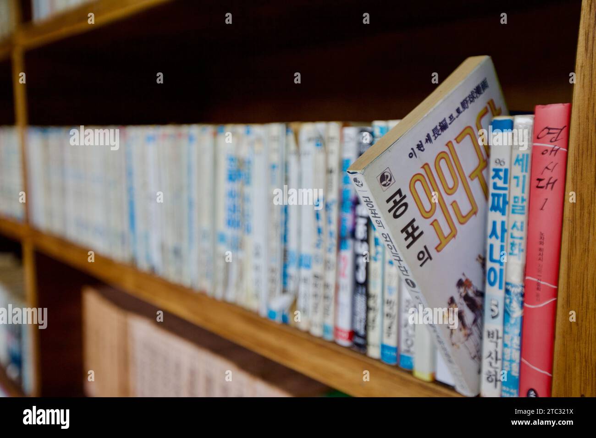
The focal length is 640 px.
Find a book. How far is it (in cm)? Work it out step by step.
Position in the image: (453, 211)
Edges: (438, 87), (458, 390)
Size in pixels = √((458 − 438)² + (390 − 87)²) = 304 px
True size ≈ 21.6 cm
Distance from the camera = focal length × true size ÷ size in pixels = 640 × 21.6 ÷ 304 = 45.5 cm
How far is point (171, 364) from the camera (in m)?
0.77
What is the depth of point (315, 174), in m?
0.55
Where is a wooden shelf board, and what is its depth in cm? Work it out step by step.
Position in the image: (248, 328)
Edges: (30, 236), (456, 394)
Size in pixels = √((456 − 30)² + (394 − 236)²) = 454 px
True size ≈ 43.2 cm
Distance from the camera = focal length × true size ÷ size in pixels = 640 × 43.2 ÷ 454 = 60.9 cm
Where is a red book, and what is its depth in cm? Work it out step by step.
Position in the image: (544, 247)
Edges: (535, 394), (554, 103)
Size in pixels = √((554 − 535)² + (394 − 103)²) = 292 px
True size ≈ 20.0 cm
Distance from the camera = focal length × true size ÷ size in pixels = 640 × 20.0 ÷ 292 = 43.8 cm
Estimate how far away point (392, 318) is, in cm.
51.3
